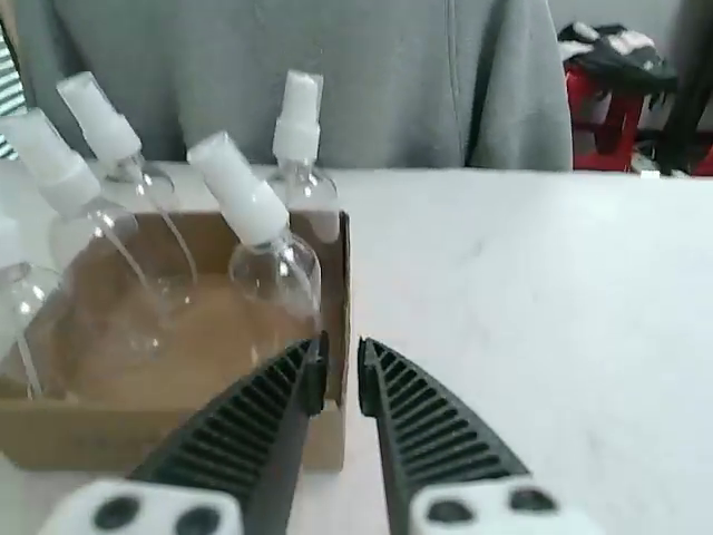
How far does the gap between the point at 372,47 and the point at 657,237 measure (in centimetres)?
29.7

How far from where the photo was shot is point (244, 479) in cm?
8.5

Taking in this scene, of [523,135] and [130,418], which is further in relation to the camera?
[523,135]

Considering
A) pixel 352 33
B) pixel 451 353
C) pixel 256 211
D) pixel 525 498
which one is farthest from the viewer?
pixel 352 33

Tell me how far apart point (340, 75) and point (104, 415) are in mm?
359

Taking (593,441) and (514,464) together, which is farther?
(593,441)

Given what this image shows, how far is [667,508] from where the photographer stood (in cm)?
22.9

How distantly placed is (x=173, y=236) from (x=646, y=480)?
29.1 centimetres

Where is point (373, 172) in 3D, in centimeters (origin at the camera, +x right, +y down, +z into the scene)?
(1.0, -9.9, 51.8)

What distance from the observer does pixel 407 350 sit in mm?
309

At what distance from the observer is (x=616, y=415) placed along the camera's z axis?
0.273m

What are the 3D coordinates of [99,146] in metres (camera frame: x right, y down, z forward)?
(-0.133, -0.061, 0.254)

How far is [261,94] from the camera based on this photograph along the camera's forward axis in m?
0.485

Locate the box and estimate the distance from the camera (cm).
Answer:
[67, 428], 22.1 cm

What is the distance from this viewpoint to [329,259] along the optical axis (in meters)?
0.343

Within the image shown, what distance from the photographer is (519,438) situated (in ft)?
0.853

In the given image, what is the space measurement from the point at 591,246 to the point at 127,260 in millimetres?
346

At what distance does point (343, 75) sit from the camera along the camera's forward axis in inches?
18.32
